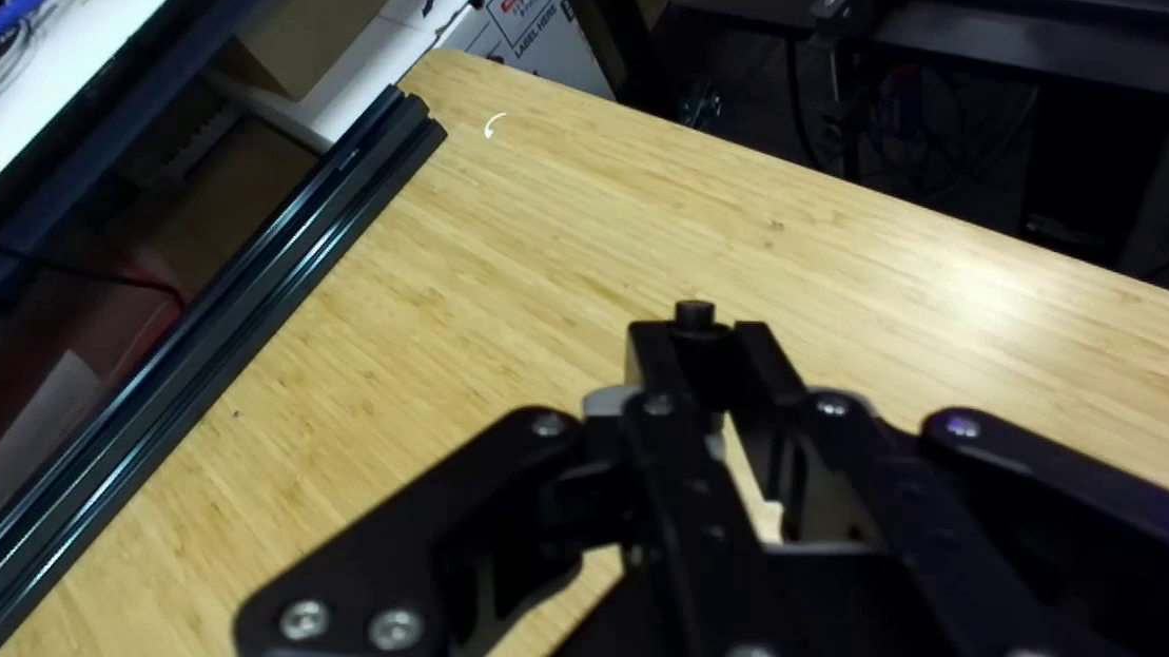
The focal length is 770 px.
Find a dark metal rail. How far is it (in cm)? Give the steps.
Pixel: (207, 351)
Edge pixels: (149, 360), (206, 411)
Size in the image = √((206 - 149)² + (411 - 360)²) = 76 px
Real size ≈ 5.5 cm
Distance from the camera = focal length × real size / size in the image = 770 × 5.5 / 76 = 55.7 cm
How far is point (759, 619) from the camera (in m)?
0.074
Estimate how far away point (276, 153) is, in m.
0.990
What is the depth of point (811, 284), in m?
0.441
